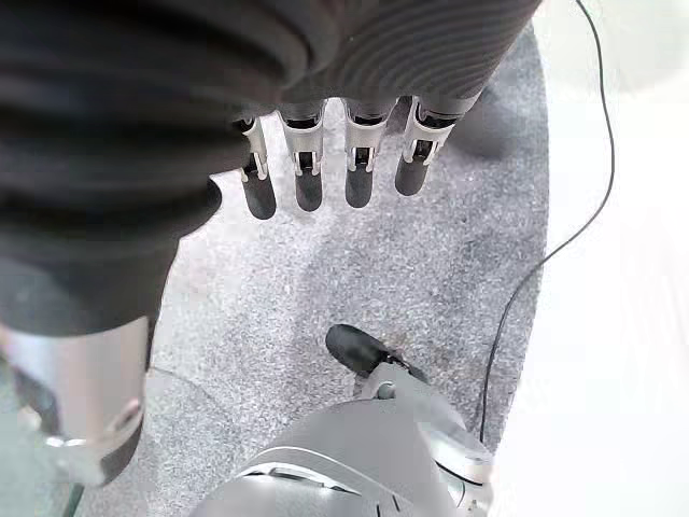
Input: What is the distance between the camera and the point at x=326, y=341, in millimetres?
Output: about 561 mm
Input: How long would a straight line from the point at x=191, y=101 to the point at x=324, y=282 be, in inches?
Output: about 24.4 in
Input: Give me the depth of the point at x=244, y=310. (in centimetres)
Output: about 68.8 cm
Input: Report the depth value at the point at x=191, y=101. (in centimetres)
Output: about 5.0 cm
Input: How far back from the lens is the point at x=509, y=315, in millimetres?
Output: about 591 mm
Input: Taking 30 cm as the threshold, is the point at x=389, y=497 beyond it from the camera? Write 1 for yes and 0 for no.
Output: 0
